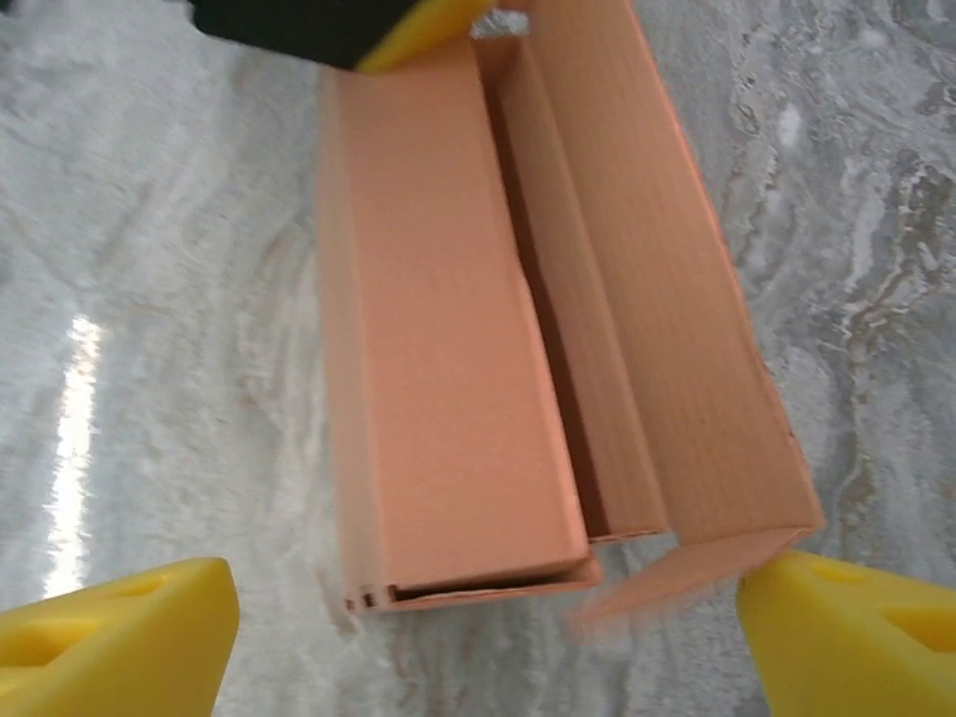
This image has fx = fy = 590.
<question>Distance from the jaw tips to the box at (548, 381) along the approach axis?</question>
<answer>About 3.9 cm.</answer>
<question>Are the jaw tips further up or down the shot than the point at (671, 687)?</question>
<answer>Up.</answer>
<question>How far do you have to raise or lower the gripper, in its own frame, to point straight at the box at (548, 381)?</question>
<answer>Up 1.5 cm.</answer>
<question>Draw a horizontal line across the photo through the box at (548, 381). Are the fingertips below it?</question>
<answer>Yes.</answer>
